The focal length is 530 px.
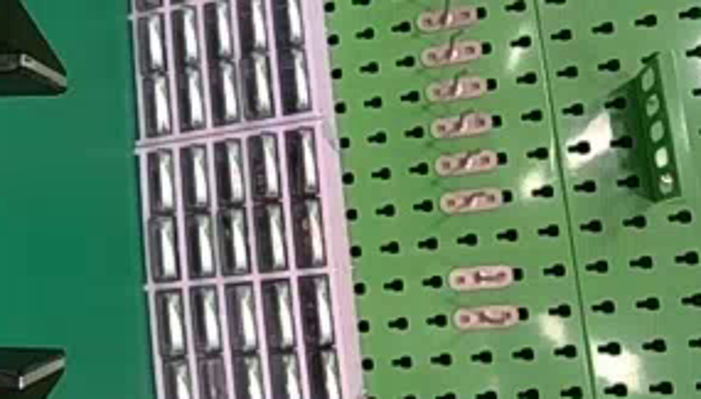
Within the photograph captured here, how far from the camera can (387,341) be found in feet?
2.292

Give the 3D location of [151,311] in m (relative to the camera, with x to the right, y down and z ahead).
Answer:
(-0.226, 0.127, 0.578)

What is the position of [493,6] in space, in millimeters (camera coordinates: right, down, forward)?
(186, -255, 735)

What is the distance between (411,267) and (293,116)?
258 millimetres

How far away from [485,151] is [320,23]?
27.4 centimetres

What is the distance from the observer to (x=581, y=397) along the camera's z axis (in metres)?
0.663

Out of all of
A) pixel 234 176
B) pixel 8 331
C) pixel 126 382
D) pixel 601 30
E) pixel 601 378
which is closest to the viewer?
pixel 8 331

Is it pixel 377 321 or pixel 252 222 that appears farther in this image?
pixel 377 321

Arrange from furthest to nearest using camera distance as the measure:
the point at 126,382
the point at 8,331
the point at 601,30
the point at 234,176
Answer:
1. the point at 601,30
2. the point at 234,176
3. the point at 126,382
4. the point at 8,331

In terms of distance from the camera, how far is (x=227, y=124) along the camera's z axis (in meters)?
0.598

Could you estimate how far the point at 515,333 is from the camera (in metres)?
0.681

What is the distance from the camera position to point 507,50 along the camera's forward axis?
72.5 centimetres

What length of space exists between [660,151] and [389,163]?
0.312 m

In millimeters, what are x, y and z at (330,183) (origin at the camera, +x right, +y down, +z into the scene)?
(-25, -18, 624)

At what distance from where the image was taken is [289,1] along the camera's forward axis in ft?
1.998

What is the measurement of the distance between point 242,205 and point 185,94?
5.96 inches

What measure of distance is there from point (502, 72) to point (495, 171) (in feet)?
0.426

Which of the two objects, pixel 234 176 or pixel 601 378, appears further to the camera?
pixel 601 378

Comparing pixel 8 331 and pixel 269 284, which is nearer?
pixel 8 331

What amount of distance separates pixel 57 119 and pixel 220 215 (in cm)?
19.3

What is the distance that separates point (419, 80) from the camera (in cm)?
73.5

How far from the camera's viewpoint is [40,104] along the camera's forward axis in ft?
1.464

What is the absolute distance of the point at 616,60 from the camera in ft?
2.324
